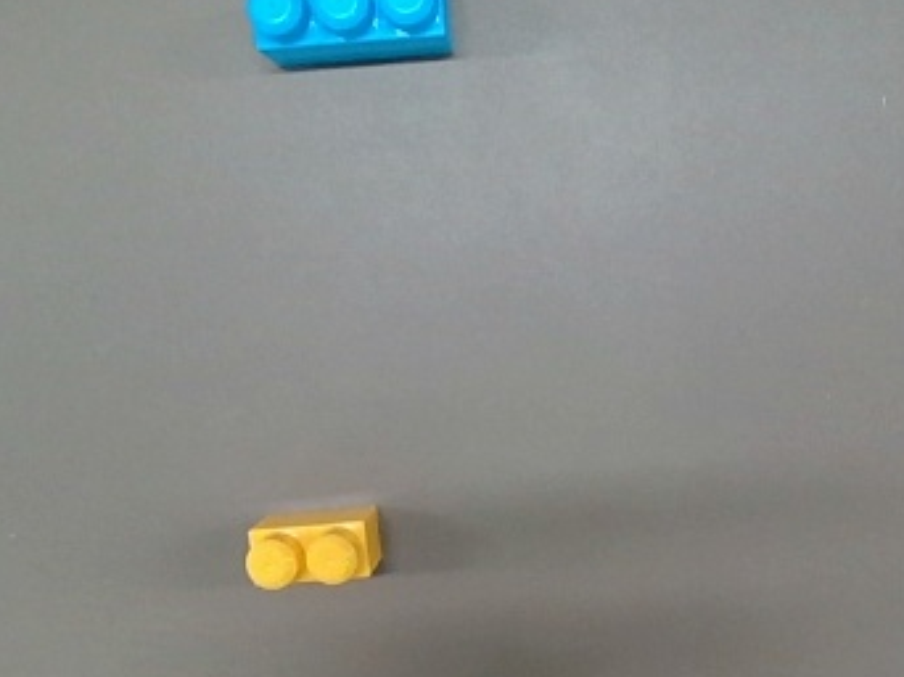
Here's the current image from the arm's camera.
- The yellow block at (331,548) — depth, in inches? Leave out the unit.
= 21
